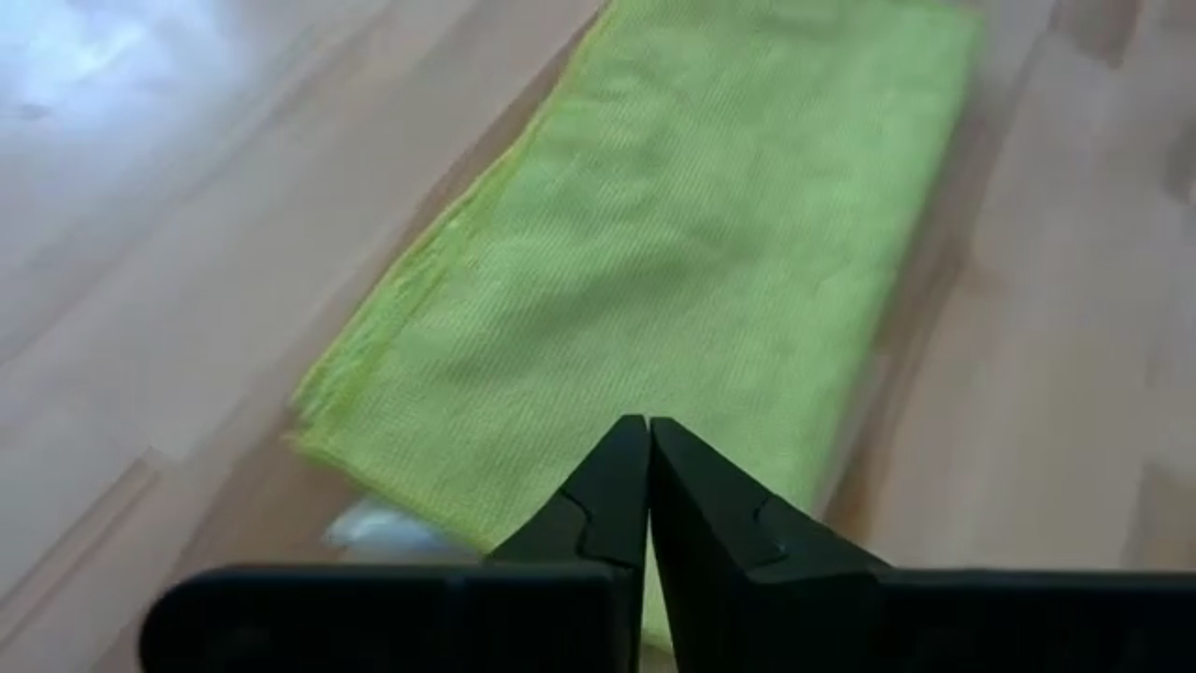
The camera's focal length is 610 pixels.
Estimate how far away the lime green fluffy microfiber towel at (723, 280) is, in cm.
22.4
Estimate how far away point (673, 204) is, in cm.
23.1
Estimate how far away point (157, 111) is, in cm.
22.3
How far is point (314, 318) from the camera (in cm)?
20.0
